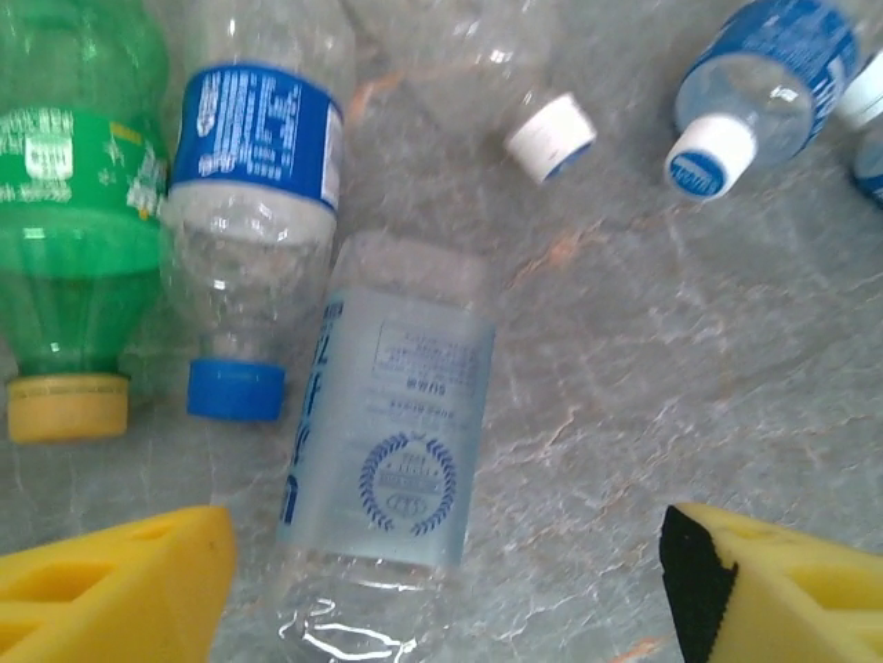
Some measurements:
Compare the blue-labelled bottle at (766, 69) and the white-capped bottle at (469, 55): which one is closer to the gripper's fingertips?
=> The white-capped bottle.
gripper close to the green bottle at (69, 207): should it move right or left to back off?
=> Right.
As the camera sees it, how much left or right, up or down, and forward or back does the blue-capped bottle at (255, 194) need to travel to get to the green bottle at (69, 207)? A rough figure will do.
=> Left: 47 mm; down: 8 mm; back: 15 mm.
